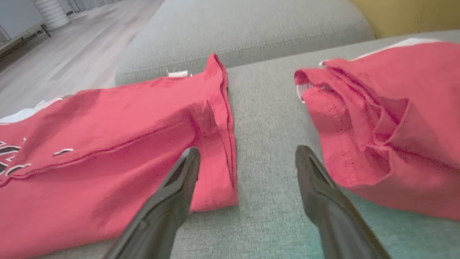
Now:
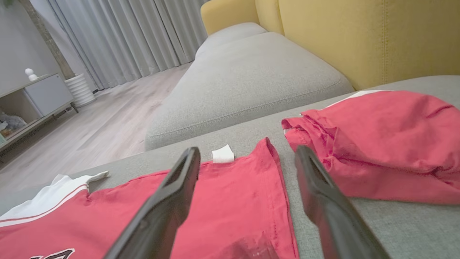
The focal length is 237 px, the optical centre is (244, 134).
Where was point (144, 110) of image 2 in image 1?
[124, 40]
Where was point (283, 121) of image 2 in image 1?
[297, 73]
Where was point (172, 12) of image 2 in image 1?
out of view
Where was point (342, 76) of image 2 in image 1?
[363, 17]
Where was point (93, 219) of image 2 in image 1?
[20, 195]
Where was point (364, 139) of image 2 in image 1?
[436, 120]
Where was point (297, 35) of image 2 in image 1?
out of view
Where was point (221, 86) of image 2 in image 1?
[211, 15]
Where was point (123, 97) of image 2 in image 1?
[100, 22]
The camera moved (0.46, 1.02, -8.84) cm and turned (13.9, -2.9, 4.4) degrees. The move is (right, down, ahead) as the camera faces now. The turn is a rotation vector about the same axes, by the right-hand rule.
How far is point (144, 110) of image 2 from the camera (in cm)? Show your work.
Match in image 1: (124, 40)
Lens distortion: small
With the camera's turn undone = (124, 40) rotated by (-13.9, 2.9, -4.4) degrees = (141, 111)
Shift in x = 141 − 144 = -3 px, too small to triangulate
Depth ≈ 202.2 cm
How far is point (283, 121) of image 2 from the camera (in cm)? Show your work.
Match in image 1: (297, 73)
Lens distortion: small
With the camera's turn undone = (297, 73) rotated by (-13.9, 2.9, -4.4) degrees = (305, 127)
Shift in x = 305 − 283 = 22 px
Pixels from centre = 305 − 244 = 61 px
Depth = (focal length × move right − pixels from centre × move ahead) / shift = (237 × 0.46 − 61 × (-8.84)) / 22 = (109.02 − (-539.24)) / 22 = 648.26 / 22 = 29.5 cm
